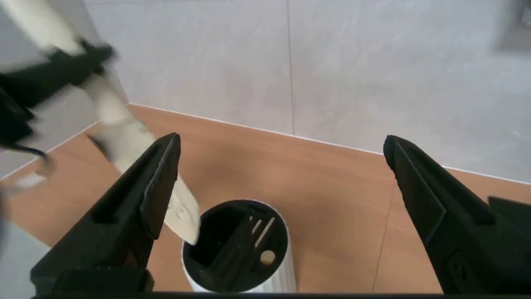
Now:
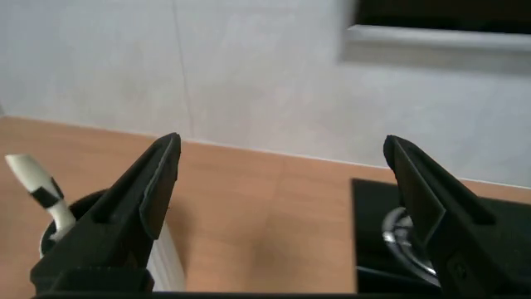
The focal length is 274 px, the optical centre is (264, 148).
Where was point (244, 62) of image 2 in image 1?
[363, 54]
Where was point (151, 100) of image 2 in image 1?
[254, 93]
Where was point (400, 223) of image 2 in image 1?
out of view
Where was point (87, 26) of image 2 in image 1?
[197, 20]
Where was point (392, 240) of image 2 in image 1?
out of view
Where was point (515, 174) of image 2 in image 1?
out of view
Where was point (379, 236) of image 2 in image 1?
out of view
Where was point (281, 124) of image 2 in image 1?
[400, 125]
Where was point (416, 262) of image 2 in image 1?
out of view
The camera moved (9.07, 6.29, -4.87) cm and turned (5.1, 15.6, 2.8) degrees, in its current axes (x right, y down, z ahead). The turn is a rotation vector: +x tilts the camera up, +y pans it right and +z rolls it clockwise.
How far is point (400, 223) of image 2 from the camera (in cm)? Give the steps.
In image 1: out of view, so can't triangulate
Depth ≈ 64.1 cm
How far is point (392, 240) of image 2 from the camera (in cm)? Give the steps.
In image 1: out of view, so can't triangulate
Depth ≈ 61.1 cm
